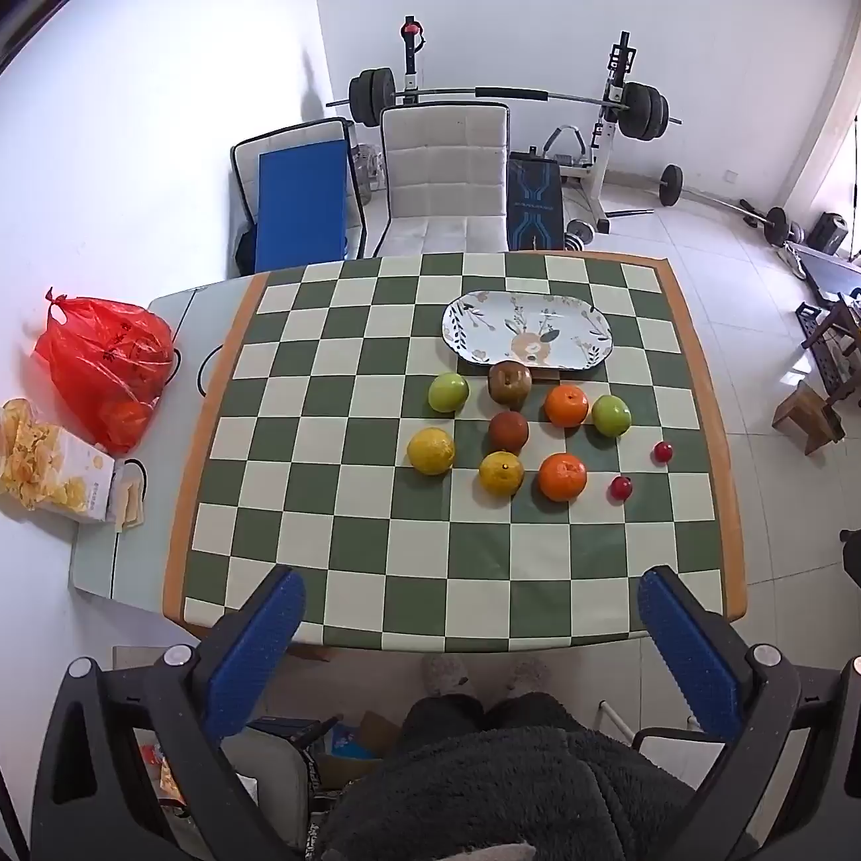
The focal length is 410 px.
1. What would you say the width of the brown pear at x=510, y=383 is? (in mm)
About 61 millimetres.
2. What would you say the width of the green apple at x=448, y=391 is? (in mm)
About 56 millimetres.
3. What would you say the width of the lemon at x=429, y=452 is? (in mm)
About 65 millimetres.
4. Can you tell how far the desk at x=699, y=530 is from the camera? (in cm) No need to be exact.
53 centimetres from the camera.
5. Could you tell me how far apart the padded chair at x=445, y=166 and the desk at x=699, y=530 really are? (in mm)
They're about 1243 millimetres apart.
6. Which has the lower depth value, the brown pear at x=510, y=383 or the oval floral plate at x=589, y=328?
The brown pear, it seems.
